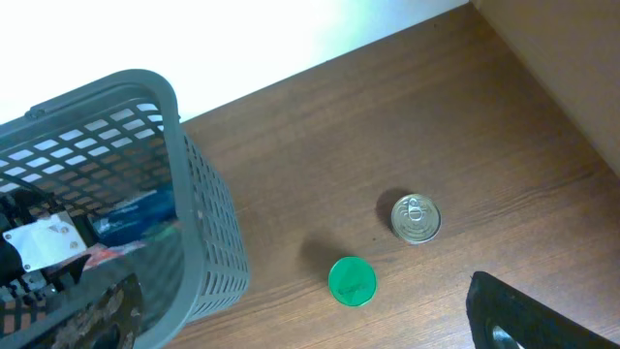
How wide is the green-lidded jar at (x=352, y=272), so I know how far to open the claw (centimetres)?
6.4 cm
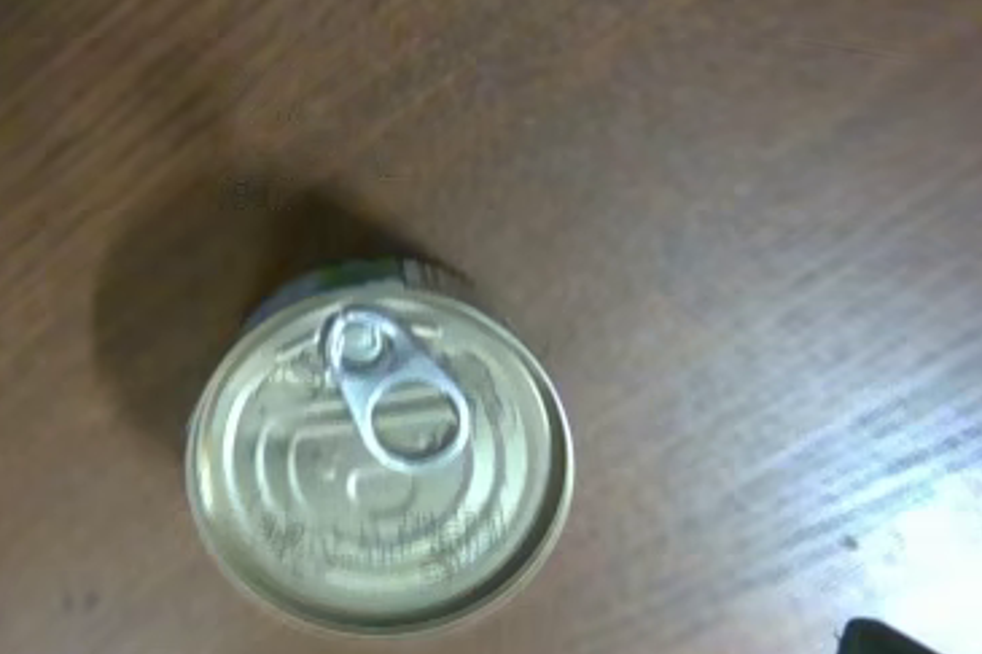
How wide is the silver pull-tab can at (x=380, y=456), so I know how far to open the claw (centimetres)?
7.5 cm
